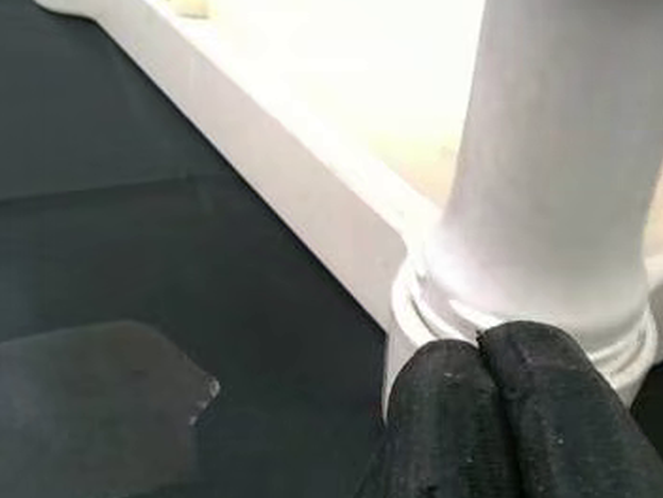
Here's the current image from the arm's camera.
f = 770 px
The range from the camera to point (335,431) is 0.161m.
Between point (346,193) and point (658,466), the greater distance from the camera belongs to point (346,193).
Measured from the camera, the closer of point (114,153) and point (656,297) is point (656,297).
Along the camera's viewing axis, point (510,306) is 0.131m out.
